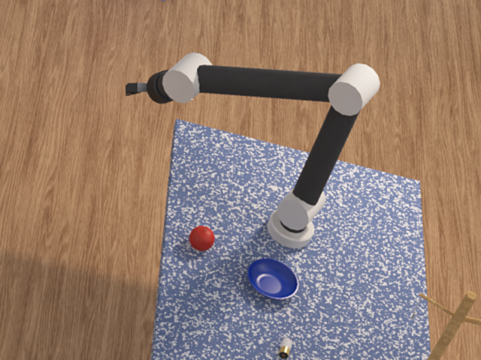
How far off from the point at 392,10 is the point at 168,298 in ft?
8.573

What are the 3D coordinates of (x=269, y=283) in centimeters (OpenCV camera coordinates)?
(7.5, 26.7, 435.5)

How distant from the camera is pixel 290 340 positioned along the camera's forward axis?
4.205 m

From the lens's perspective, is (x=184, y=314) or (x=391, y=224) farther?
(x=391, y=224)

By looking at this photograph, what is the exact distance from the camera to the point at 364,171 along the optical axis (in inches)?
188.80

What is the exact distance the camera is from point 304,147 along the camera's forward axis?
5.776 m

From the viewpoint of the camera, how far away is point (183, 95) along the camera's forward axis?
426.3cm

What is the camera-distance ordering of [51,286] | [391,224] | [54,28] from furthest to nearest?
[54,28], [51,286], [391,224]

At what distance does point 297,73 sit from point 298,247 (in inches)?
20.77

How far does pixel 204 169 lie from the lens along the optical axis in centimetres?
459.7

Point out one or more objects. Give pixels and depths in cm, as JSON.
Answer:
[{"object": "bowl", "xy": [273, 278], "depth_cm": 437.1}]

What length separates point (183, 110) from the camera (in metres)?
5.720

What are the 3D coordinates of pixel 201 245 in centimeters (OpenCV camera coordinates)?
(-10.1, 16.9, 433.0)

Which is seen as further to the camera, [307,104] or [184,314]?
[307,104]

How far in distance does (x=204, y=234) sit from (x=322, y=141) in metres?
0.390

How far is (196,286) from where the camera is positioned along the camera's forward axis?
427.4 cm

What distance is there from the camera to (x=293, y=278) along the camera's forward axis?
4368 millimetres

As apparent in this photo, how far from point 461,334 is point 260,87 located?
1504mm
